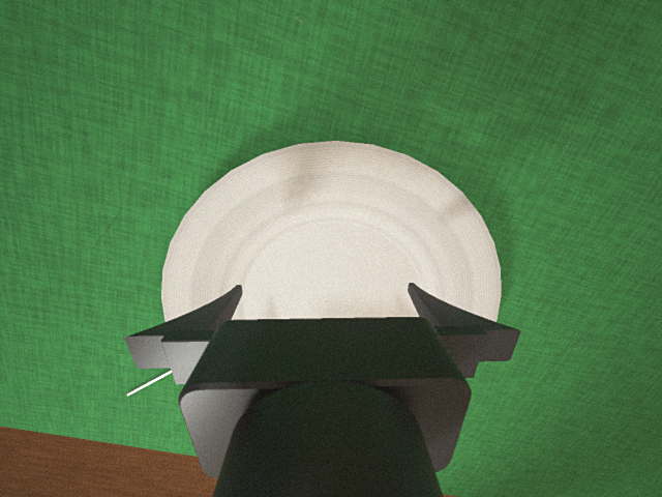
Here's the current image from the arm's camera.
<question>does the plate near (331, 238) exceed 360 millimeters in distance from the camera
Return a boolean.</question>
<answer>False</answer>
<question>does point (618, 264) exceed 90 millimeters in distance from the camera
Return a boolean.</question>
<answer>True</answer>
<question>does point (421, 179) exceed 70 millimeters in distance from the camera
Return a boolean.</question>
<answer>True</answer>
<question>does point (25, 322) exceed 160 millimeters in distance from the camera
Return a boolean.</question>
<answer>True</answer>
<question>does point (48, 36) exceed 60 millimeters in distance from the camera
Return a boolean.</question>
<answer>True</answer>
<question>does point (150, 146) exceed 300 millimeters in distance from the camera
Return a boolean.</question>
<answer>False</answer>
